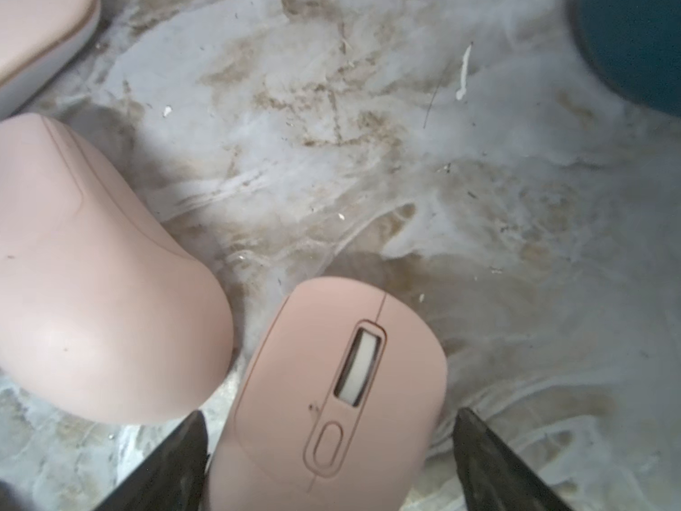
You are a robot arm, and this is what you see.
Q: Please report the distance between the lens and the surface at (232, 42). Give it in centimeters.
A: 11.2 cm
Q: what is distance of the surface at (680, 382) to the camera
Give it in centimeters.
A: 10.9 cm
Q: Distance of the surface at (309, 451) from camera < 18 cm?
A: yes
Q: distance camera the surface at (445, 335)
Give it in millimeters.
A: 111 mm
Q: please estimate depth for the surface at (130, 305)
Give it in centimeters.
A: 8.3 cm
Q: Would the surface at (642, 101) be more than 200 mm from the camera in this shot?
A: no
